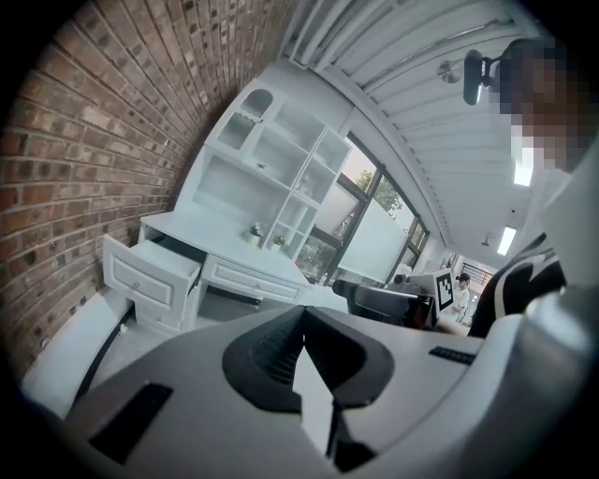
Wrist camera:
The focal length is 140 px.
(1) Depth to point x=383, y=218, please.
Solution: 2.34 meters or so.
(2) Next, the distance between point x=301, y=145 and point x=281, y=234.
Solution: 0.86 meters
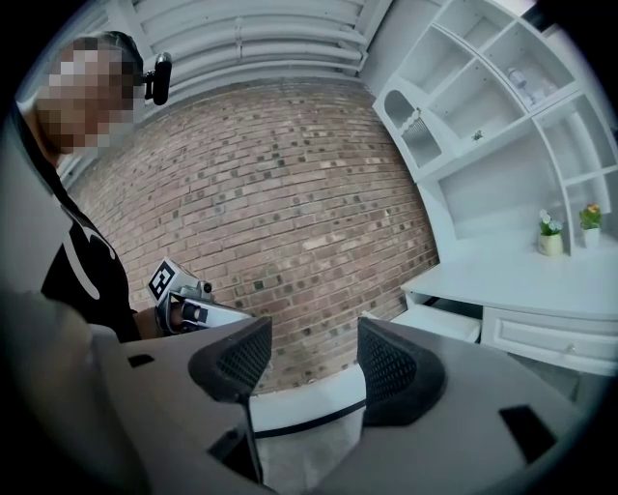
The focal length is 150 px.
(3) Depth to point x=305, y=357, please.
Solution: 0.65 meters or so.
(4) Next, the distance between point x=282, y=301 and point x=358, y=247.
Solution: 0.47 meters
